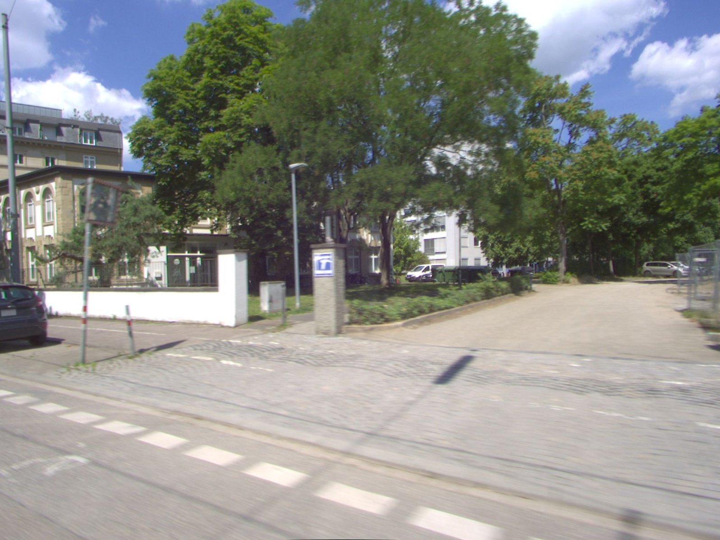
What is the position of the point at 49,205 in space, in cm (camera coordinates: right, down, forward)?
(-2038, -408, 2814)

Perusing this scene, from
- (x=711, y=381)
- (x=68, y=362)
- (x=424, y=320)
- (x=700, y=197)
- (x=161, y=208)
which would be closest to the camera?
(x=711, y=381)

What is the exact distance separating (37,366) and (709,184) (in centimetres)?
3311

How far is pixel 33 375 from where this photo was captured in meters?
6.78

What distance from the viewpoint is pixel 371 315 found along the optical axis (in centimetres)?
1007

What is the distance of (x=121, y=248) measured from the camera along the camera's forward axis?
22453 millimetres

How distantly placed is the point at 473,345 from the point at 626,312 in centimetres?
955

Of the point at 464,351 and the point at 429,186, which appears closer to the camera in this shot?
the point at 464,351

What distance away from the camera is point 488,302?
1722 centimetres

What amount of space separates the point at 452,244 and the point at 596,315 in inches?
2032

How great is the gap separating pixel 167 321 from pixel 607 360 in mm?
10989

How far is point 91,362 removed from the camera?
758 centimetres

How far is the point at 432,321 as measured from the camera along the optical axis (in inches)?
465

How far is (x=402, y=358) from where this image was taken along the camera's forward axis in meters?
7.47

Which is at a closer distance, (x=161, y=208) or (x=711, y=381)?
(x=711, y=381)

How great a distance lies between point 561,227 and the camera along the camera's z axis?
107ft

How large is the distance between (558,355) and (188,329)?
27.8 feet

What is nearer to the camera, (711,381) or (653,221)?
(711,381)

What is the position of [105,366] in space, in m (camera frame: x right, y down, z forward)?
(-4.30, 1.58, 7.24)

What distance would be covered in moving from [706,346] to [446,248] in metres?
58.5

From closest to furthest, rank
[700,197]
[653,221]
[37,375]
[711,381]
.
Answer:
[711,381]
[37,375]
[700,197]
[653,221]

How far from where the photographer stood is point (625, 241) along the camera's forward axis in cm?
4198

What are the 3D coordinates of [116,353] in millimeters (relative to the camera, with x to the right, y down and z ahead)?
(-4785, 1570, 8435)
